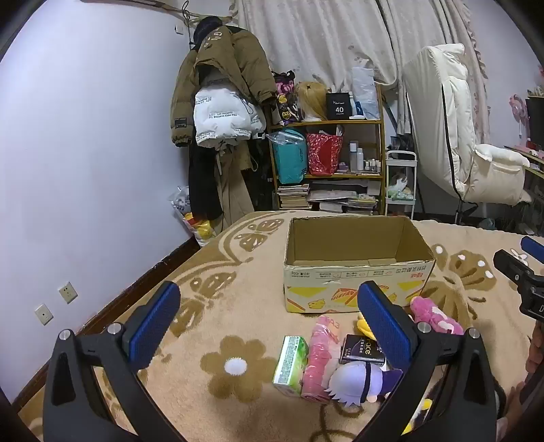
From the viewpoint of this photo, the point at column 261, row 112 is 109.3 cm away.
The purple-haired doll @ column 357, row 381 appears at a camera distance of 17.3 cm.
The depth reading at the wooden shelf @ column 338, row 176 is 119.0 cm.
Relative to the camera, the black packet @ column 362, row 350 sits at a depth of 23.3 cm.
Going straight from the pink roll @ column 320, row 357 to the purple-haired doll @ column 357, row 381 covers 6.5 cm.
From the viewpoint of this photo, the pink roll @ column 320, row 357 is 22.7 cm away.
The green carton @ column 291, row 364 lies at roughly 20.9 cm from the camera.
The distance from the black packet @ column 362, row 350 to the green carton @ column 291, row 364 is 10.8 cm.
